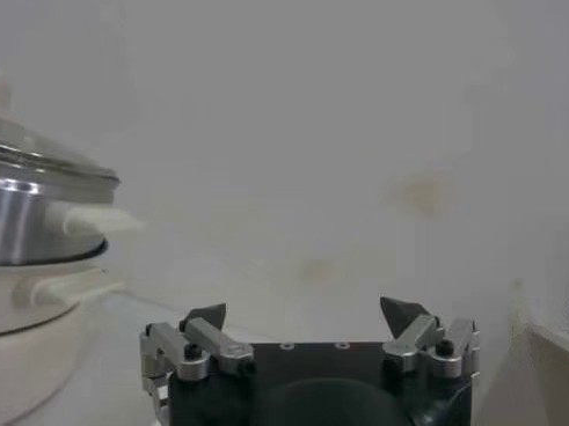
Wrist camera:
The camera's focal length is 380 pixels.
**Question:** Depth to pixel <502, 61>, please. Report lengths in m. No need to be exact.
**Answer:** It's roughly 0.66 meters from the lens.

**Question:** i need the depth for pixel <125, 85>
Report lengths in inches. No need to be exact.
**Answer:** It's roughly 28 inches from the lens.

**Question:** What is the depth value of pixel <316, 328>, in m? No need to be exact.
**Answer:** Pixel <316, 328> sits about 0.69 meters away.

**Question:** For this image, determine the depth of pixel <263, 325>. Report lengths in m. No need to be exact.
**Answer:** The camera is 0.69 meters from pixel <263, 325>.

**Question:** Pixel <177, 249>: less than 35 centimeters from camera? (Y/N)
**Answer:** N

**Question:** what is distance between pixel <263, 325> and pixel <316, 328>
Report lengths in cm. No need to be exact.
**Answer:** That's roughly 10 centimeters.

